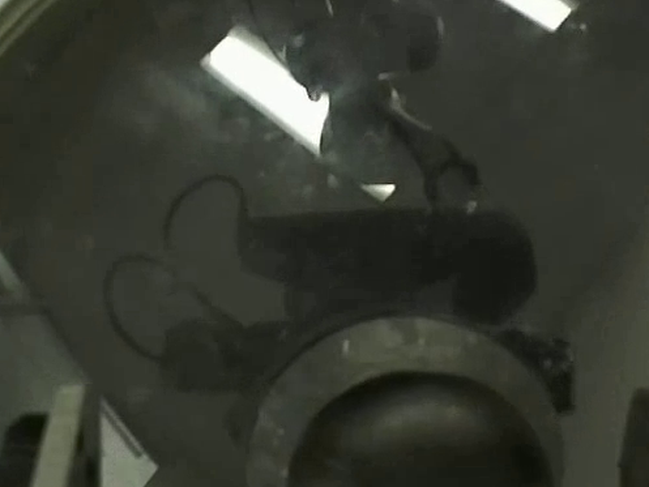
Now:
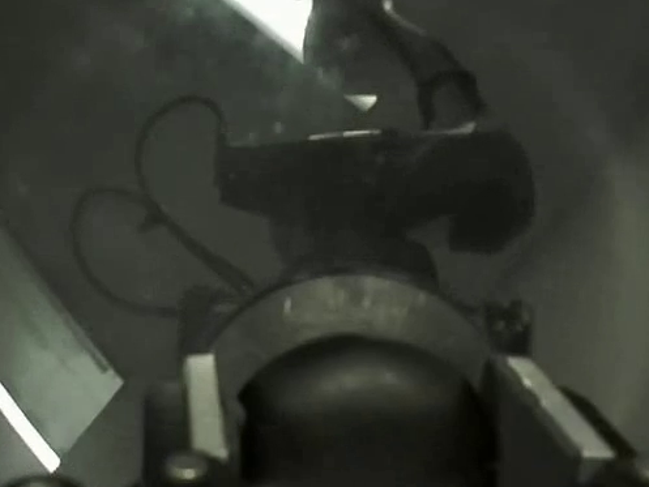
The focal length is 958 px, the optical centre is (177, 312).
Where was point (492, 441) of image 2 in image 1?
moved
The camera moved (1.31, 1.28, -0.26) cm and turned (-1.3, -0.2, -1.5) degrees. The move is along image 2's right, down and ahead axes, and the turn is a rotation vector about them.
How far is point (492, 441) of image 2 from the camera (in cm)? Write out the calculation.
Match in image 1: it moved, so can't triangulate
Depth by eye ≈ 16.6 cm
